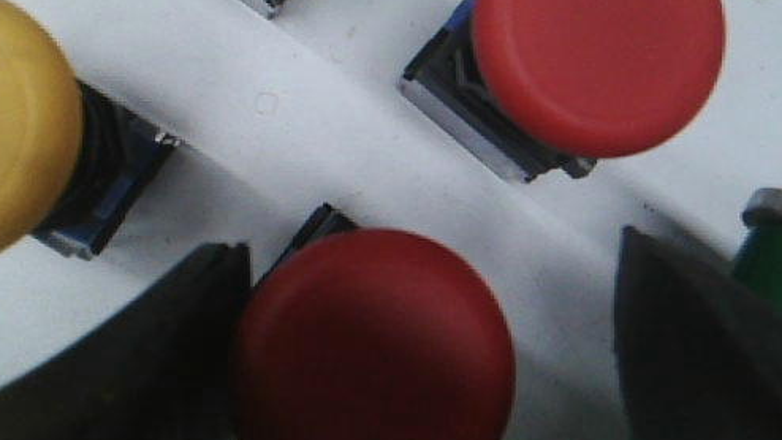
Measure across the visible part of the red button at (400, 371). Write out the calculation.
Physical size ≈ 3.8 cm
Opposite edges: (231, 371), (515, 371)
Apparent size = 515 - 231 = 284 px
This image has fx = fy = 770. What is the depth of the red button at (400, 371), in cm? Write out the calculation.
Distance = focal length * physical size / apparent size = 770 * 3.8 / 284 = 10.3 cm
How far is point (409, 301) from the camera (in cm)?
10.4
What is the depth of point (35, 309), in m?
0.17
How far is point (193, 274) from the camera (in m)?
0.10
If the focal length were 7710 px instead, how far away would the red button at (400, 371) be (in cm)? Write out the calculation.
Distance = focal length * physical size / apparent size = 7710 * 3.8 / 284 = 103.2 cm
